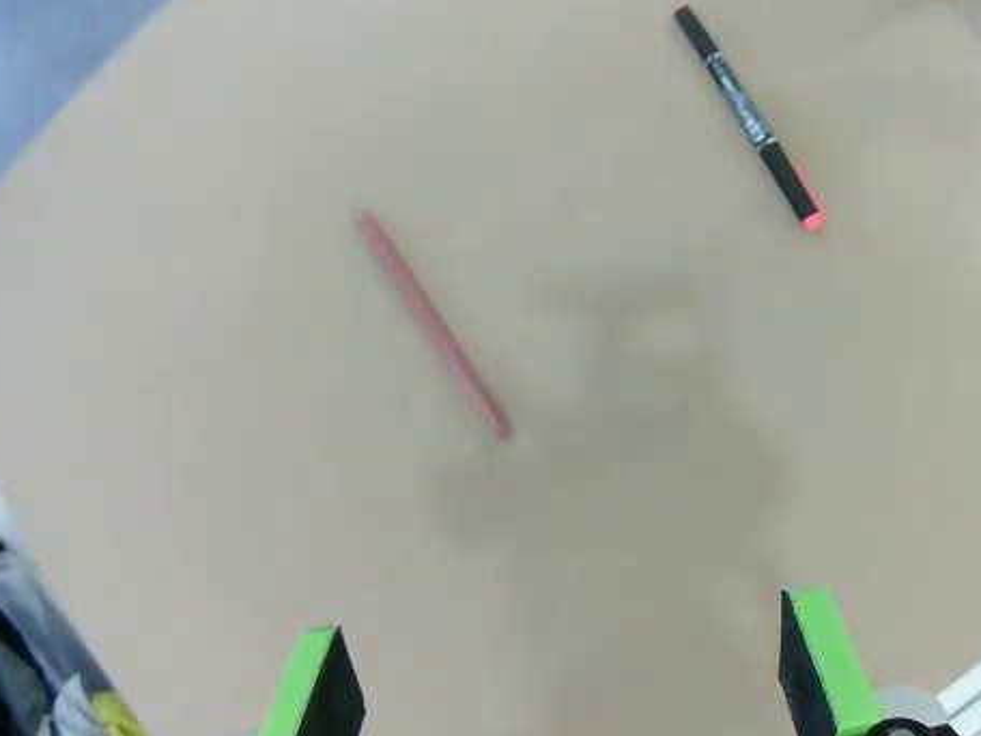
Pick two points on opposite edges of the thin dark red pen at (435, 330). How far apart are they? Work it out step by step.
Actual span ~ 14.4 cm
Endpoints: (358, 211), (504, 437)
Apparent span = sqrt((504 - 358)**2 + (437 - 211)**2) = 269 px
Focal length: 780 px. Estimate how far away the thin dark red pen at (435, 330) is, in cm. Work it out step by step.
Distance = focal length * actual span / apparent span = 780 * 14.4 / 269 = 41.8 cm
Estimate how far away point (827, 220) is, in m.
0.38
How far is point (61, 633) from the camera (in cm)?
152.7
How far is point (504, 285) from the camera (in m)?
0.40
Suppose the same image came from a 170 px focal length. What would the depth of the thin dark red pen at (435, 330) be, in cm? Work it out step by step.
Distance = focal length * actual span / apparent span = 170 * 14.4 / 269 = 9.1 cm
